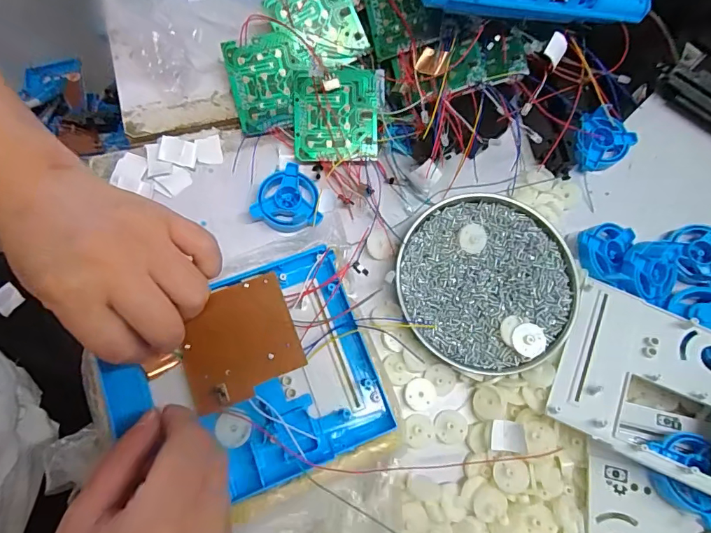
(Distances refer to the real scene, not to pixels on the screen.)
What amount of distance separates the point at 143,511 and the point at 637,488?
0.303m

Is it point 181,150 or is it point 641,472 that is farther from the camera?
point 181,150

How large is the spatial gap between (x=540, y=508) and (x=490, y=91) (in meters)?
0.306

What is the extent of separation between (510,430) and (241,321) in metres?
0.201

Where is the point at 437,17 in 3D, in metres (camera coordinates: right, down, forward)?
(0.065, -0.196, 0.340)

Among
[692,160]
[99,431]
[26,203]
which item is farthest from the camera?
[692,160]

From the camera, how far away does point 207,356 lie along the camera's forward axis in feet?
0.925

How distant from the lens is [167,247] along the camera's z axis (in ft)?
0.768

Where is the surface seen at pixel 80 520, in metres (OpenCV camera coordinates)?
(-0.124, 0.114, 0.195)

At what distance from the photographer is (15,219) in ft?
0.724

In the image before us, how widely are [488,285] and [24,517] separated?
14.76 inches

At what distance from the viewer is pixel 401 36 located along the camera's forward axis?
351 mm

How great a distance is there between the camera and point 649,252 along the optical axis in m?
0.335

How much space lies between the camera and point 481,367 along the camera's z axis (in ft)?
1.013

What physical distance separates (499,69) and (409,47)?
0.241ft

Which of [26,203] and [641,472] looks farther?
[641,472]

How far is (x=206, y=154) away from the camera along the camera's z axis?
0.361 m

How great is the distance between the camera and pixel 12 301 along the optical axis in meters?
0.368

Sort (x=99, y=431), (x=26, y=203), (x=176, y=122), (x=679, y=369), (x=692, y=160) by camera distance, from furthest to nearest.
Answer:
(x=692, y=160)
(x=176, y=122)
(x=679, y=369)
(x=99, y=431)
(x=26, y=203)

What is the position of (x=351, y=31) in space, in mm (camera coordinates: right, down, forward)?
(-3, -200, 367)

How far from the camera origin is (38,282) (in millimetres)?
205

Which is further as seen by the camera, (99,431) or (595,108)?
(595,108)

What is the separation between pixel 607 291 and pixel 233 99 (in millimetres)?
340
